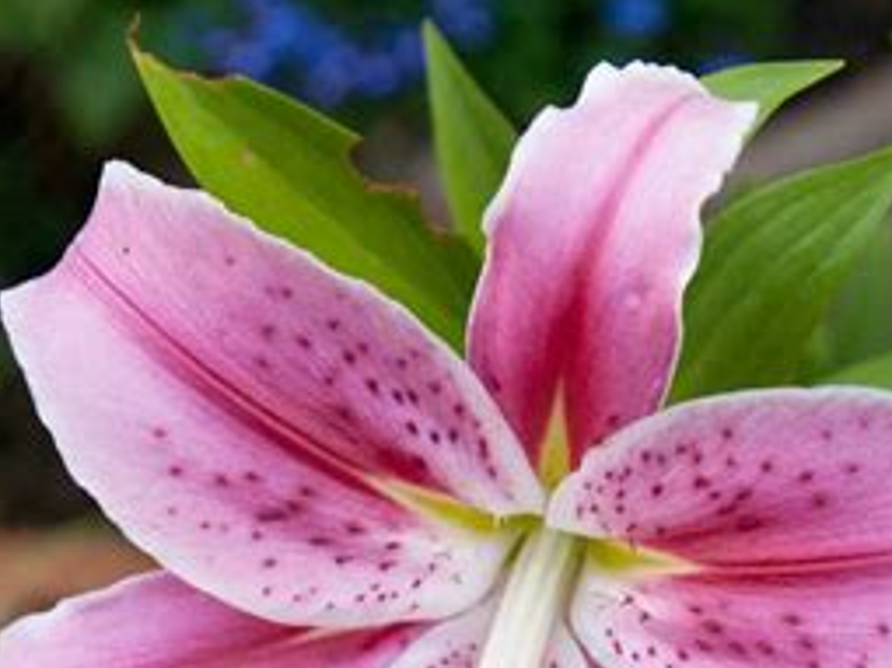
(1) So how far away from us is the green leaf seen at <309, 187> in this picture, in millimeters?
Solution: 646 millimeters
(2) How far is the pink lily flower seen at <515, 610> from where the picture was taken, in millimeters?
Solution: 644 millimeters
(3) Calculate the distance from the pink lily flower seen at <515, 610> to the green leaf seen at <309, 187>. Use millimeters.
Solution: 69 millimeters
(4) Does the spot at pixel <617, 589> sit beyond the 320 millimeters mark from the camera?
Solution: yes
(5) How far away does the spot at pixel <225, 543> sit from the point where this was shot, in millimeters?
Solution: 627 millimeters
